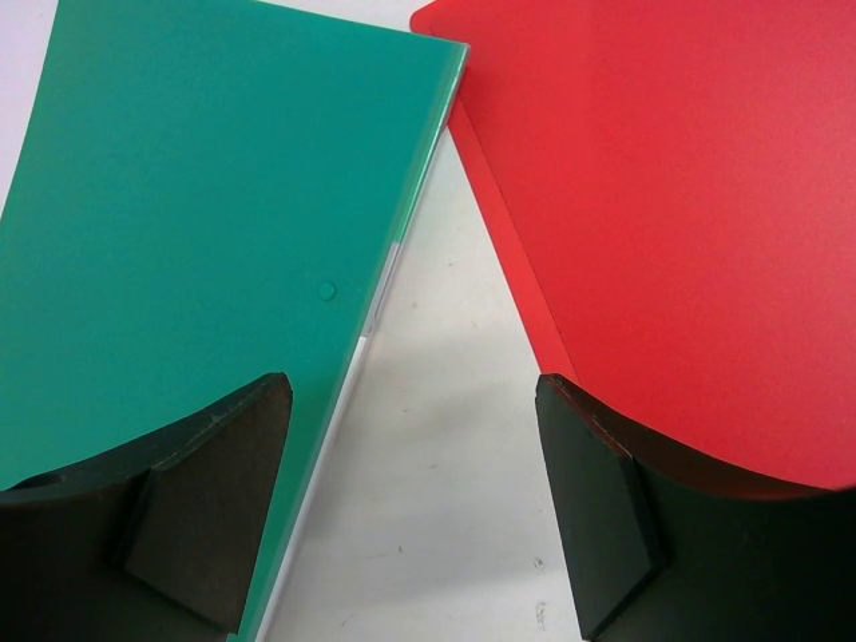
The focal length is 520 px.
**Question:** Suppose the robot spins its wrist half a turn around the camera's viewing axis. Would the green folder at (202, 242) then appear left or right of the red folder at (669, 199)?
**Answer:** right

**Question:** Pushing the red folder at (669, 199) away from the green folder at (202, 242): right or left, camera view?
**Answer:** right

